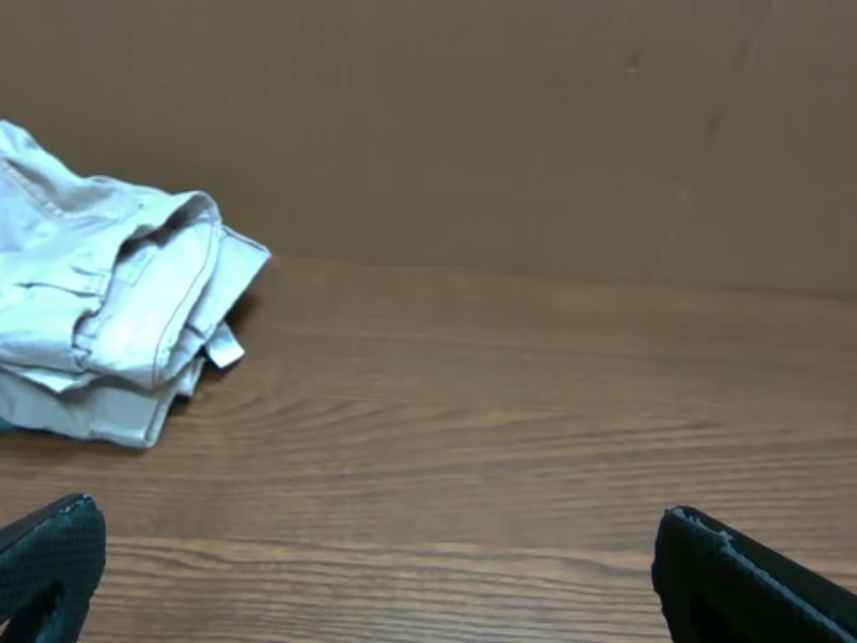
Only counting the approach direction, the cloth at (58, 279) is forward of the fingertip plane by 25 cm.
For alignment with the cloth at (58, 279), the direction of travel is left.
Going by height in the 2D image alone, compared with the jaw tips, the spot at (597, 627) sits lower.
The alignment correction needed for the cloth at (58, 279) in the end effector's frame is 19 cm left and 5 cm down.
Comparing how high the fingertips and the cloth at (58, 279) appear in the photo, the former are lower.
